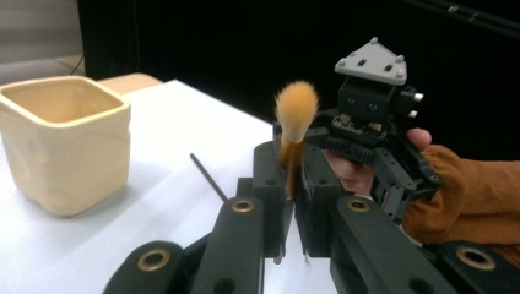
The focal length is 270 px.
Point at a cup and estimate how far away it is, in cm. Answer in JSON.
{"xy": [81, 108], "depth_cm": 28.4}
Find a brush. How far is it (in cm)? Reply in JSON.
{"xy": [297, 99], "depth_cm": 7.6}
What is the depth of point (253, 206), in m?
0.072
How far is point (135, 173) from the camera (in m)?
0.337
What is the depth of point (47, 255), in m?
0.227
